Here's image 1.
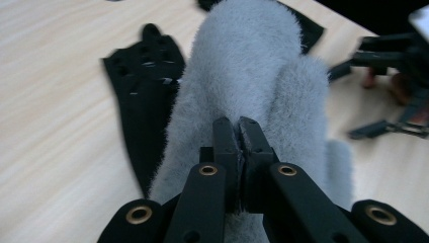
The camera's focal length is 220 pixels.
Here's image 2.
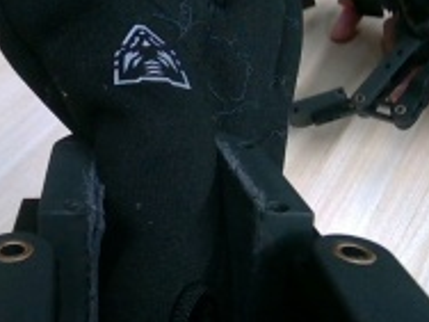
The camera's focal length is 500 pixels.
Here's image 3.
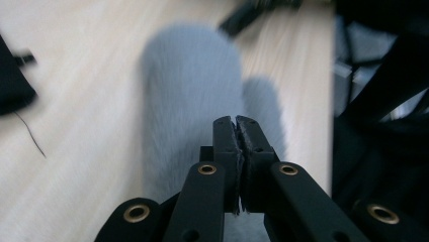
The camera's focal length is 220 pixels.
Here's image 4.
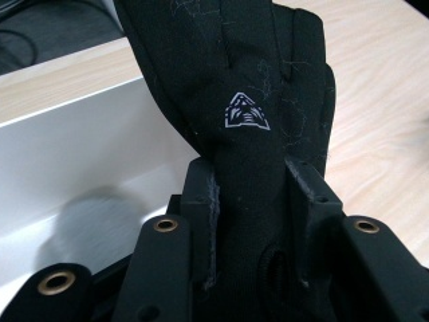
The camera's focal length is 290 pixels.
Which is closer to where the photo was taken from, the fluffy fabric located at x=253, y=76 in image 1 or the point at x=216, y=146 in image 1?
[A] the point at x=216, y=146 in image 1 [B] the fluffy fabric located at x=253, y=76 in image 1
A

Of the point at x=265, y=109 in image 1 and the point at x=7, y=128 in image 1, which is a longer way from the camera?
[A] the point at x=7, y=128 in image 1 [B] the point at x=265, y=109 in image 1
A

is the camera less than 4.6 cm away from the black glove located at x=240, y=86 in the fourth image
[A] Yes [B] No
B

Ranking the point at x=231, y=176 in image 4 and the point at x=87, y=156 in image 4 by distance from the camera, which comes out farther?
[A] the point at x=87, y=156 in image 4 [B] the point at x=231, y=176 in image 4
A

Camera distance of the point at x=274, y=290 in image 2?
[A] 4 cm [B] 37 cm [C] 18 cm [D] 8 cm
D

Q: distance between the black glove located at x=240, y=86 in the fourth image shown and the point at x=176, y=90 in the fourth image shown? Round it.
2 cm

